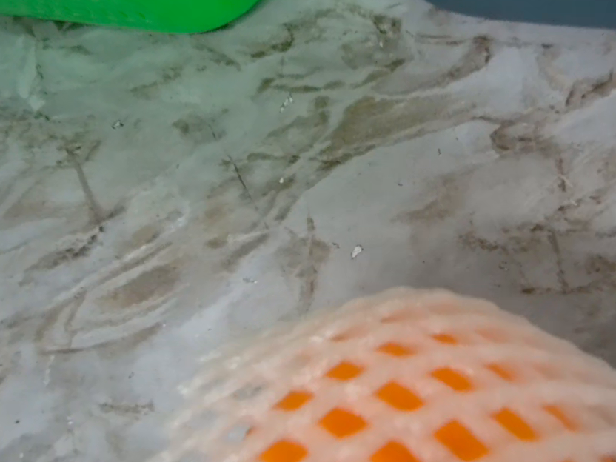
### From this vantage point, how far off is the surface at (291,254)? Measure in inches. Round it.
7

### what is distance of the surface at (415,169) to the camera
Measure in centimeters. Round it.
16

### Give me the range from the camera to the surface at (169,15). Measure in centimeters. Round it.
19

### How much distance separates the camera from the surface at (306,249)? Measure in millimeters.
168

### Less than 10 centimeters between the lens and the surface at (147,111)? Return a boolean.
false

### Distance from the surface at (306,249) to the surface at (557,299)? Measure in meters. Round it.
0.08

